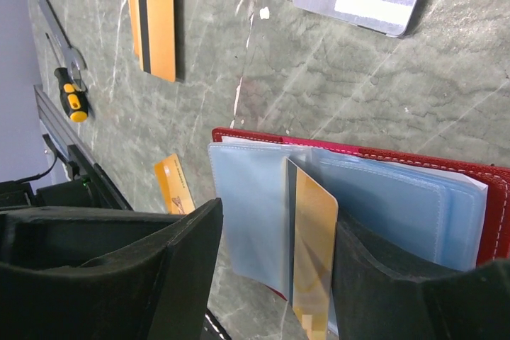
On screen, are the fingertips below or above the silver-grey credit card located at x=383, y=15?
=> Below
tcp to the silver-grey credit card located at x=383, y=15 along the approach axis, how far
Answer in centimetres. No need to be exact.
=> 3 cm
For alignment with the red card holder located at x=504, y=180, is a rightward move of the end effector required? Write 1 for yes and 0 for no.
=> 1
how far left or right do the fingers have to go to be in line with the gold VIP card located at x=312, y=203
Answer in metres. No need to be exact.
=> 0.02 m to the right
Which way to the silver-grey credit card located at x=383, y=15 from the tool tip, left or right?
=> Right
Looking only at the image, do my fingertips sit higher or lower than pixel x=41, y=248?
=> Higher
